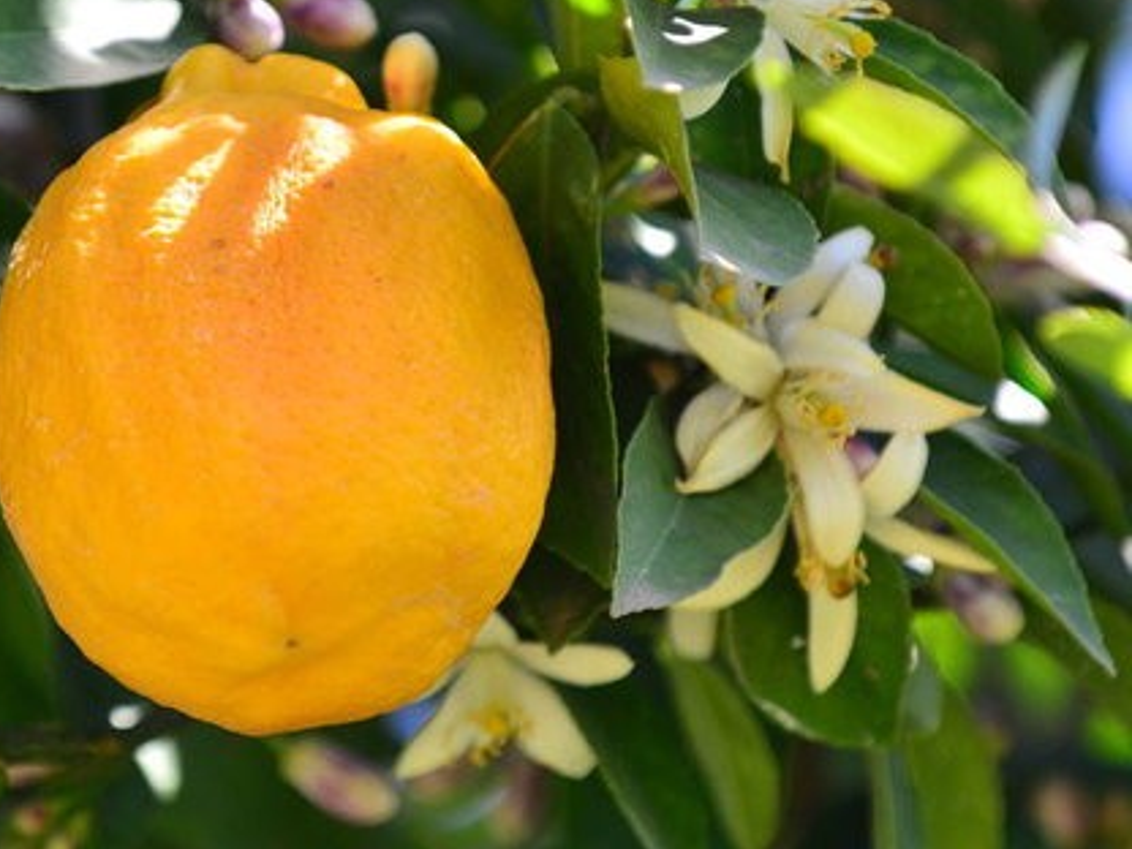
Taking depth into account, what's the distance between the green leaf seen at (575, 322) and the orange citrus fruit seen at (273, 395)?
0.066 m.
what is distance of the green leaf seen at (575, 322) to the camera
0.559 m.
